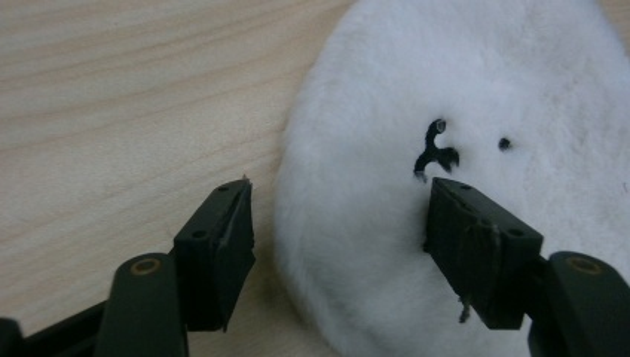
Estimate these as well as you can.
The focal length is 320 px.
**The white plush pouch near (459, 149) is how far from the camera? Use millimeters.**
That's 112 millimeters.

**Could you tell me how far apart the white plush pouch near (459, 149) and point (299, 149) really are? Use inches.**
My estimate is 2.3 inches.

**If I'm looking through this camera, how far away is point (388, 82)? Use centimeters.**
I'd say 10.5 centimeters.

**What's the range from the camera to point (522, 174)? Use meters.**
0.119 meters from the camera.

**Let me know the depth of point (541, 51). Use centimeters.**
Its depth is about 13.4 centimeters.

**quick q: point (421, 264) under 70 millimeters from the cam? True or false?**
false

